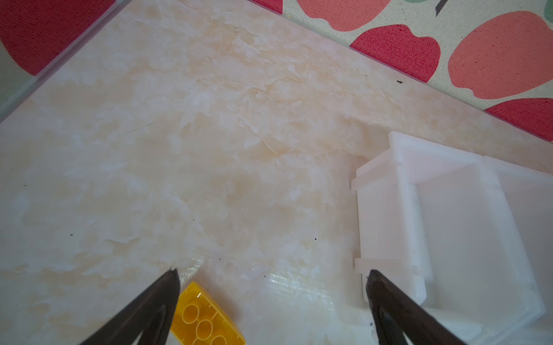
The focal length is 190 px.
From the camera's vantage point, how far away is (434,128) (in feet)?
1.128

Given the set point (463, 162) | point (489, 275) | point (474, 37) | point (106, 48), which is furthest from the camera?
point (474, 37)

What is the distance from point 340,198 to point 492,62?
41.1 cm

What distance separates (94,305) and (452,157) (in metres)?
0.375

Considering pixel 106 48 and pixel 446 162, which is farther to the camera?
pixel 106 48

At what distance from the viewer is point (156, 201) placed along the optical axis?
0.658 ft

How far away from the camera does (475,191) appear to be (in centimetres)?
21.1

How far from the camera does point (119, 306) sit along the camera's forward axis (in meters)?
0.165

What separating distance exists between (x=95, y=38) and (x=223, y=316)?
1.135ft

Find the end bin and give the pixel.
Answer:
[389, 223]

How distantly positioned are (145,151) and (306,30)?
0.336m

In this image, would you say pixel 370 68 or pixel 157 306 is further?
pixel 370 68

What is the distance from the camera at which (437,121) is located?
1.158 feet

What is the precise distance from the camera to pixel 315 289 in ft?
0.673

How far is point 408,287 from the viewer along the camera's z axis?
6.02 inches

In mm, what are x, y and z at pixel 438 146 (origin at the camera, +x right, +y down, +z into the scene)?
(186, -24, 217)

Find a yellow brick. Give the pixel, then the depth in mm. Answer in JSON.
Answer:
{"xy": [206, 320], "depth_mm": 159}

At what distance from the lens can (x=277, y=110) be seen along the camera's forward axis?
0.278 meters

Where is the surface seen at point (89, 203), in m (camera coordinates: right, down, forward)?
(-0.177, 0.031, 0.186)
